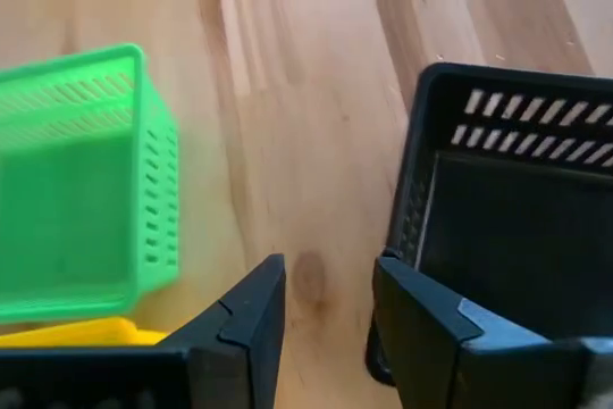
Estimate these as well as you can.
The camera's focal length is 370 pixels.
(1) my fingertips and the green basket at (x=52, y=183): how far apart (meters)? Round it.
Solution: 0.19m
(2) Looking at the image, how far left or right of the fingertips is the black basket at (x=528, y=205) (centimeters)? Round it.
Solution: 9cm right
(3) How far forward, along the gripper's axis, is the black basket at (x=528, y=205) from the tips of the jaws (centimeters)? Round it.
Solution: 6cm
